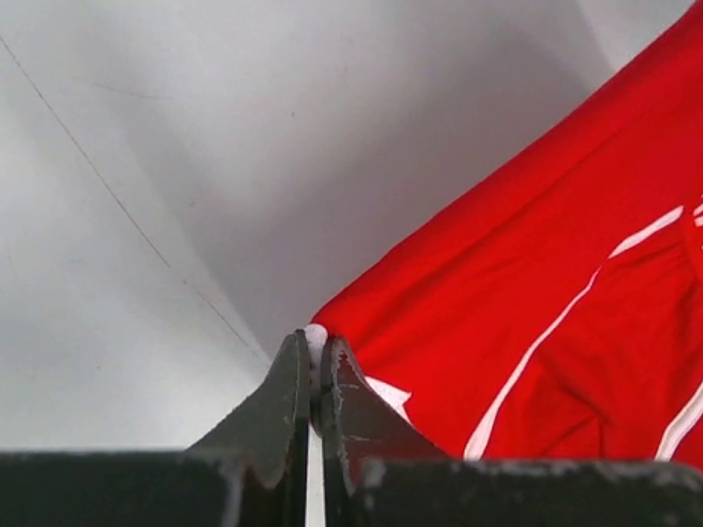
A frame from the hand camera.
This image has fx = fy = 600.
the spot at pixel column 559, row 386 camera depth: 265 mm
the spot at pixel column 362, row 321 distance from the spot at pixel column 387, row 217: 109 mm
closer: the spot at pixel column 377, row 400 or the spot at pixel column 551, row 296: the spot at pixel column 377, row 400
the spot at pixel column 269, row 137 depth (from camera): 248 mm
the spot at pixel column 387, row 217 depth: 260 mm
